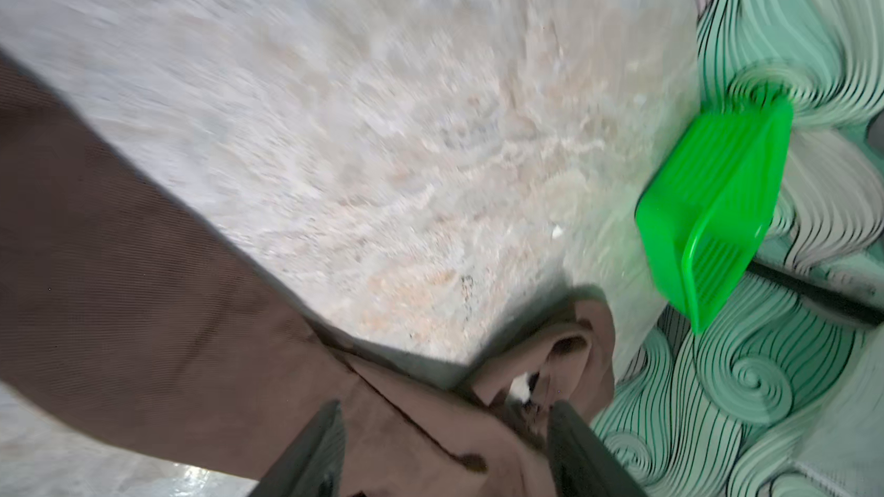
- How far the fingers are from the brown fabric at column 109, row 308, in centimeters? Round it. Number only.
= 19
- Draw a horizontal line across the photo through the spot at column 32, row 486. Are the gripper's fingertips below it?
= no
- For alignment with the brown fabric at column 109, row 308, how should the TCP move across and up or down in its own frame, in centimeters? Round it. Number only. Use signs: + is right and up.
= -17, -3
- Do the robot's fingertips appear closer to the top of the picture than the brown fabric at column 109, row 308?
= no
